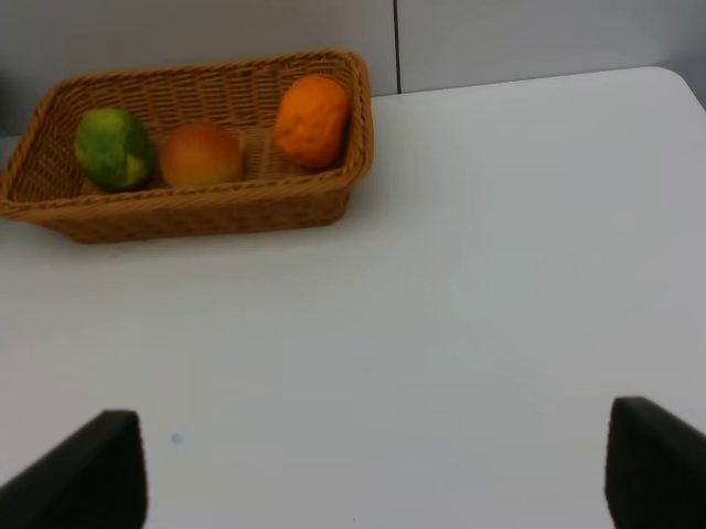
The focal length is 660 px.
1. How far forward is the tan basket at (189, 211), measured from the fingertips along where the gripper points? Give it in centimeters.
39.1 cm
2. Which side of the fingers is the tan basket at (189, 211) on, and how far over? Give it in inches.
5.0 in left
